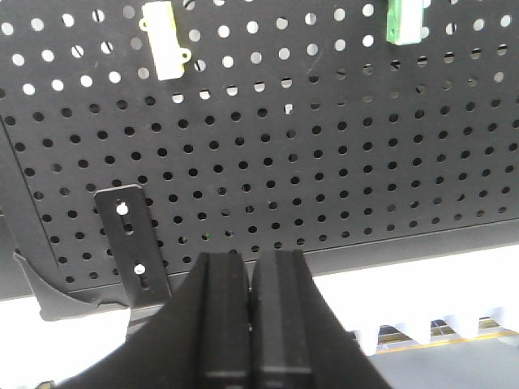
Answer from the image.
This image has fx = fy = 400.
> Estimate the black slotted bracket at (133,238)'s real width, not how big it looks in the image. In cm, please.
3.0 cm
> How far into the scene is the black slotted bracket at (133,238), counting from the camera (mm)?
259 mm
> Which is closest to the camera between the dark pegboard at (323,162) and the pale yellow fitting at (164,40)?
the pale yellow fitting
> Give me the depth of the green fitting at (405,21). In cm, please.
20.5 cm
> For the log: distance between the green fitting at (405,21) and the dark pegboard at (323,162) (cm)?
9.0 cm
